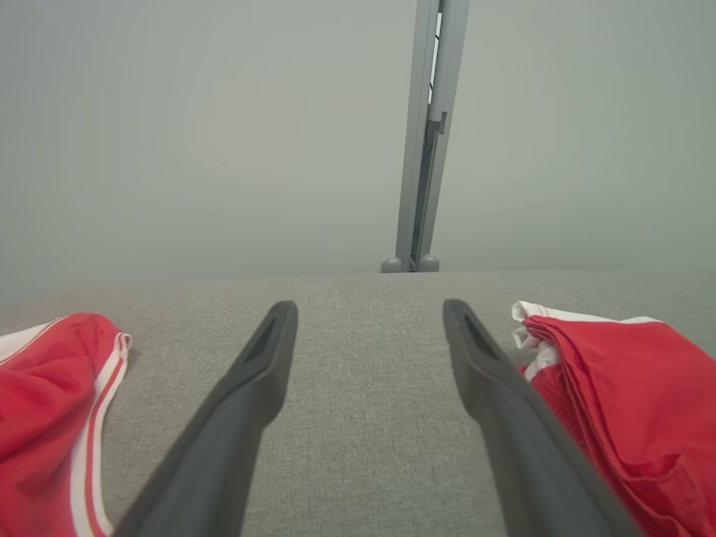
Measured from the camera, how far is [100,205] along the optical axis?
2.109 ft

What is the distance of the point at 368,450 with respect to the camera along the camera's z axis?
215 millimetres

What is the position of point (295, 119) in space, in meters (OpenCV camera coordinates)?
(-0.097, -0.234, 0.590)

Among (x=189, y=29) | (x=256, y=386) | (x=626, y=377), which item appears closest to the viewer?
(x=256, y=386)

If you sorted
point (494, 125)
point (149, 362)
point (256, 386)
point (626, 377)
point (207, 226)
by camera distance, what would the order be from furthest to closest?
point (207, 226), point (494, 125), point (149, 362), point (626, 377), point (256, 386)

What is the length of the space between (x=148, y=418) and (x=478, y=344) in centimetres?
23.8

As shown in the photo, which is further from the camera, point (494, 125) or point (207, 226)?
point (207, 226)

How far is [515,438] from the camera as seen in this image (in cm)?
6.2

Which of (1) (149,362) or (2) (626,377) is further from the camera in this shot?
(1) (149,362)

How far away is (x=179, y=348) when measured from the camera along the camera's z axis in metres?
0.30

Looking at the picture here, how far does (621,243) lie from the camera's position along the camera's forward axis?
28.87 inches

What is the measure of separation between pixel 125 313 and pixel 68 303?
8.1cm

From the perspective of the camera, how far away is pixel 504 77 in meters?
0.58

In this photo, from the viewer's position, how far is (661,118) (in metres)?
0.61

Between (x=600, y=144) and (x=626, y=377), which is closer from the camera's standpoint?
(x=626, y=377)

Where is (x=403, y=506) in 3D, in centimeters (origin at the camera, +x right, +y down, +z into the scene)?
(2.5, 12.7, 18.6)

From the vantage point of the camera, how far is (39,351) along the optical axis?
0.873ft

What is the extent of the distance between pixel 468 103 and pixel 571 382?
0.53 metres

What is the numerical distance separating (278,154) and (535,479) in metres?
0.62

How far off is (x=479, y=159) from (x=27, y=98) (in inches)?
28.18

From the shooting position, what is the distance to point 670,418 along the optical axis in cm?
18.0

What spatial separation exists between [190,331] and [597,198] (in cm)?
73.2

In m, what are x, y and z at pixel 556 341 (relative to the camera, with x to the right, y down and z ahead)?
(0.118, 0.043, 0.208)
